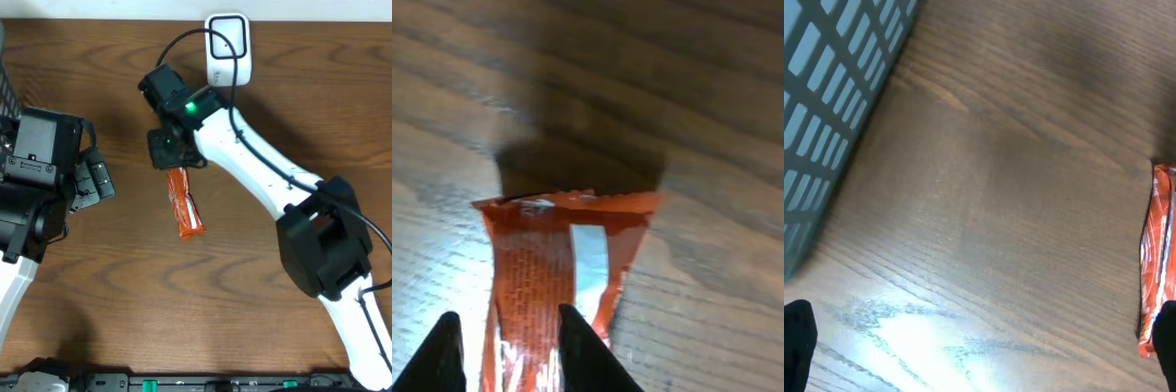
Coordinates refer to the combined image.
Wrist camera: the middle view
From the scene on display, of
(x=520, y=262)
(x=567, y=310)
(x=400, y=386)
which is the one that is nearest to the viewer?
(x=400, y=386)

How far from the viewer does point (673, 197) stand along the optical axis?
140 millimetres

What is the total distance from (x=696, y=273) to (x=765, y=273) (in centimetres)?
2.0

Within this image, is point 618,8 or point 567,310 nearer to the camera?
point 567,310

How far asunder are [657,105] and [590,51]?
0.024 metres

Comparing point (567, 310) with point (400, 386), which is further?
point (567, 310)

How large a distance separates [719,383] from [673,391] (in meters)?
0.014

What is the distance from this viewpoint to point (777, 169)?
13.8cm

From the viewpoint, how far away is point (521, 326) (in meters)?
0.115

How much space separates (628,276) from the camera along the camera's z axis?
0.146 m

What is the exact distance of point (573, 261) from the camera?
0.375 feet

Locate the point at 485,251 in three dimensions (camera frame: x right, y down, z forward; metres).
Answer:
(-0.033, 0.018, 0.143)

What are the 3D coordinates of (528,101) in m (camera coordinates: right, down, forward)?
(-0.018, -0.028, 0.131)

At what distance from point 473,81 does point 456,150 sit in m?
0.022

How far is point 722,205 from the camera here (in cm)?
14.1

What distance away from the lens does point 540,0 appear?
4.91 inches

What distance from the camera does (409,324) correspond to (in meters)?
0.149
